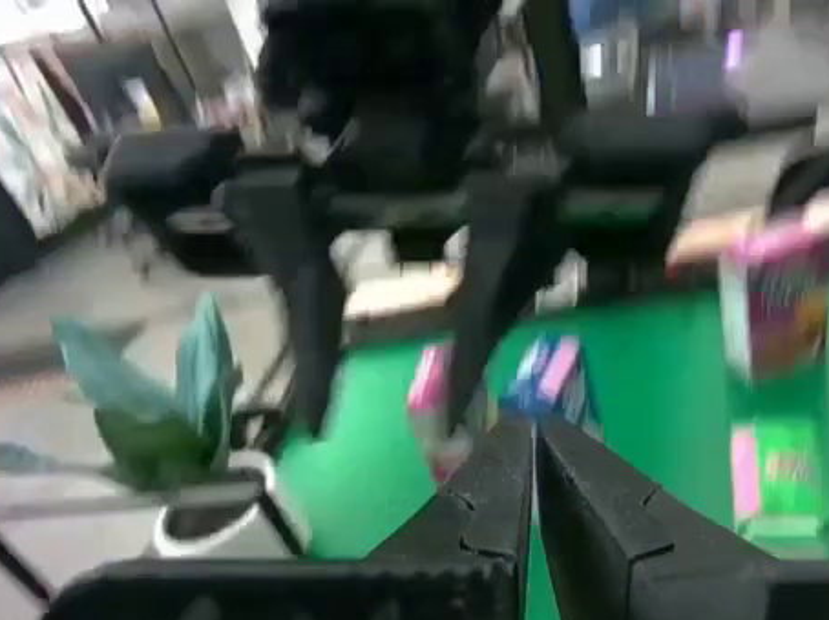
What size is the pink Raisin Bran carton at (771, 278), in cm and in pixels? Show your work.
True span ≈ 12.6 cm
Edge pixels: (767, 228), (781, 372)
Apparent span = sqrt((781 - 767)^2 + (372 - 228)^2) = 145 px
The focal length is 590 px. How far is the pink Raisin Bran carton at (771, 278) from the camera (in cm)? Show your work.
Distance from the camera = focal length * true span / apparent span = 590 * 12.6 / 145 = 51.3 cm
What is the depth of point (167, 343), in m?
3.148
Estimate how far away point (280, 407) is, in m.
0.654
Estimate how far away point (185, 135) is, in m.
0.192
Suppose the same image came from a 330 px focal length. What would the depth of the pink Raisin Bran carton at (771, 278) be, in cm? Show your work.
Distance from the camera = focal length * true span / apparent span = 330 * 12.6 / 145 = 28.7 cm
